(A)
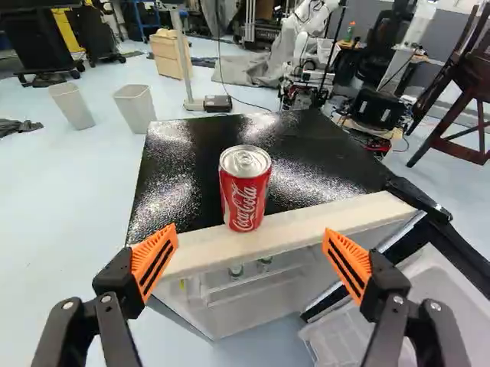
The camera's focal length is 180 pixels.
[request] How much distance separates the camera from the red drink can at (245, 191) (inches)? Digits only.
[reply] 7.6
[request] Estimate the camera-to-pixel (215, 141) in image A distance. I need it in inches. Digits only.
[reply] 16.0
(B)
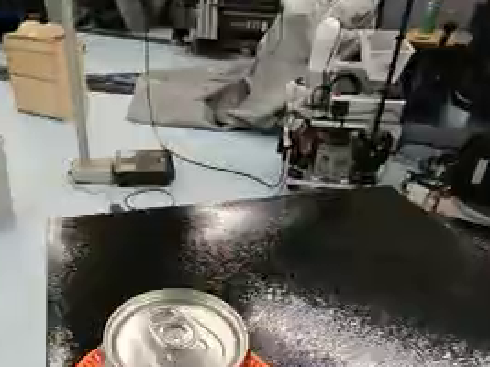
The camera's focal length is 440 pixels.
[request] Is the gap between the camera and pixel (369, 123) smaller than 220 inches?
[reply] Yes
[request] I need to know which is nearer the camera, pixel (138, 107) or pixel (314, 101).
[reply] pixel (314, 101)
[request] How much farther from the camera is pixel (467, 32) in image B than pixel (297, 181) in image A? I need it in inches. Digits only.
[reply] 103.0
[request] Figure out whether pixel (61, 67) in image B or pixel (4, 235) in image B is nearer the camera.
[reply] pixel (4, 235) in image B
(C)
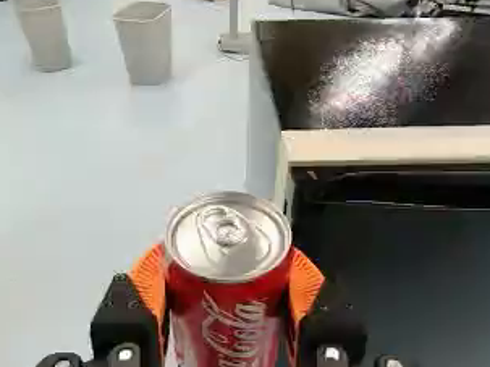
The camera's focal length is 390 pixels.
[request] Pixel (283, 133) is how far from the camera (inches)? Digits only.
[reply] 15.3
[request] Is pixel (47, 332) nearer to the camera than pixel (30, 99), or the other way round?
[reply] pixel (47, 332)
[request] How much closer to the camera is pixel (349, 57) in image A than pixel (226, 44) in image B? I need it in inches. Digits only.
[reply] 148.8
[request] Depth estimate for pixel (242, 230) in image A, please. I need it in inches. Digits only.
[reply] 9.7
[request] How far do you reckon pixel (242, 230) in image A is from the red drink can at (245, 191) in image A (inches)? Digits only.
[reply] 2.9
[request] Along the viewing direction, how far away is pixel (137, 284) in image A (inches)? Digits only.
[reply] 4.5
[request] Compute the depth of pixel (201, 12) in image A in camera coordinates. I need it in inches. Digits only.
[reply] 235.0
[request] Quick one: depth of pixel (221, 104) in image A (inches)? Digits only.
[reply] 90.1
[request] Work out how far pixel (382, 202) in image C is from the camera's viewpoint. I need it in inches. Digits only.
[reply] 13.4
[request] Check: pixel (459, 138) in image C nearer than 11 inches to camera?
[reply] No
